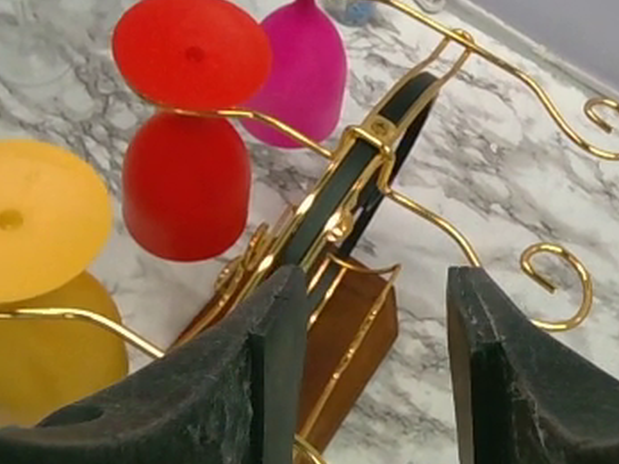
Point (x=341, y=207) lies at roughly 307 millimeters from the camera.
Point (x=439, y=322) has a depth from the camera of 602 millimeters.
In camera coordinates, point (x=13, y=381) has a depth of 361 millimeters.
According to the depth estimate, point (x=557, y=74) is 775 millimeters from the camera.
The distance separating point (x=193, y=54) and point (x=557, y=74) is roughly 551 millimeters.
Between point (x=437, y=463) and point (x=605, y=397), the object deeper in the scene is point (x=437, y=463).
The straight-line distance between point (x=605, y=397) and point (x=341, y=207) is 233 millimeters.
